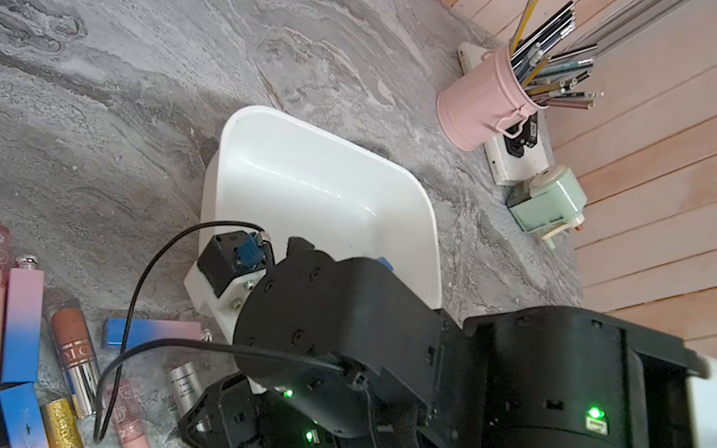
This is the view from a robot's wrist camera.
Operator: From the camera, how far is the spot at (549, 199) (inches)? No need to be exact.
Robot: 28
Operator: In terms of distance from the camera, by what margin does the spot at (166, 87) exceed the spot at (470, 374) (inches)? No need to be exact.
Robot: 8
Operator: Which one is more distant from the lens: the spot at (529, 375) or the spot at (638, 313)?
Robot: spot at (638, 313)
